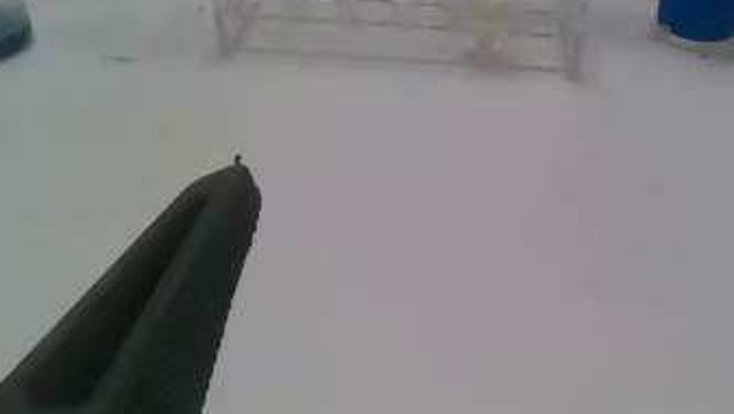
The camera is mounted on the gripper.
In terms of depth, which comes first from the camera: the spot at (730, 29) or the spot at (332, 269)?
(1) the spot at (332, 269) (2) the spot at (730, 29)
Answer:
1
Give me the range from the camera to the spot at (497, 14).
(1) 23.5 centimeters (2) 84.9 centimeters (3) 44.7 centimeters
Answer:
3
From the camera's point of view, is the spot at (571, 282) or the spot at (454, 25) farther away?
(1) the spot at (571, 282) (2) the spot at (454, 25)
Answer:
2
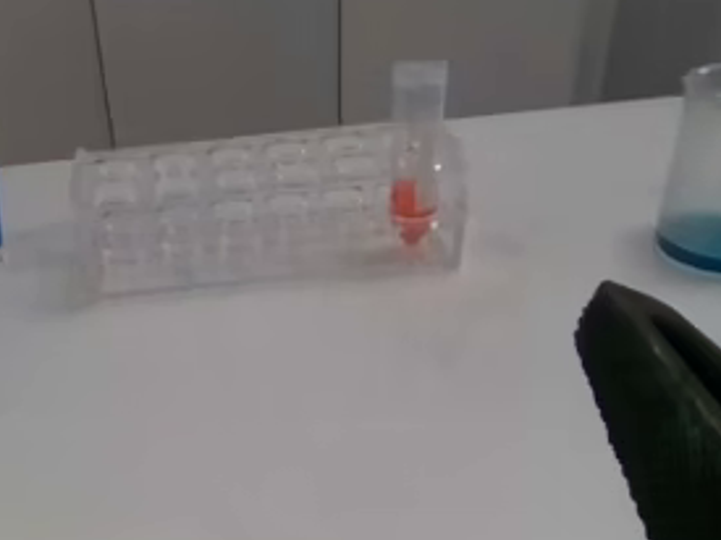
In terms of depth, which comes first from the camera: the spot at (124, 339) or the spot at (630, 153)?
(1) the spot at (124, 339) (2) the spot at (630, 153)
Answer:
1
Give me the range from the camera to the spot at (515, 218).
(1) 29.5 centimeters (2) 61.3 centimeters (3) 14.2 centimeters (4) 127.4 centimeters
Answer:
2
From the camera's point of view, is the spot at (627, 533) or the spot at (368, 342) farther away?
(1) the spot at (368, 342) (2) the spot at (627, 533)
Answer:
1
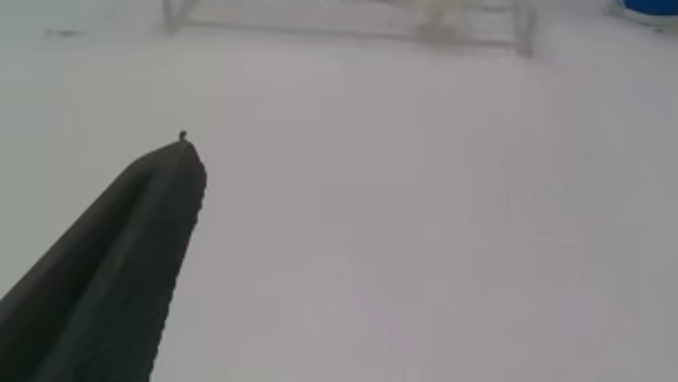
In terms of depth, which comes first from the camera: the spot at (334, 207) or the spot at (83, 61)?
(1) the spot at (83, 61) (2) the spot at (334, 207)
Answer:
2
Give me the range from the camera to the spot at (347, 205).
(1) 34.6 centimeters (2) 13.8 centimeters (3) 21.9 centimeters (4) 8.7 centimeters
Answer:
1
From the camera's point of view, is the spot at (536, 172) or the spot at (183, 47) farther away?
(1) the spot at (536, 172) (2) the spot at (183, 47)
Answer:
2
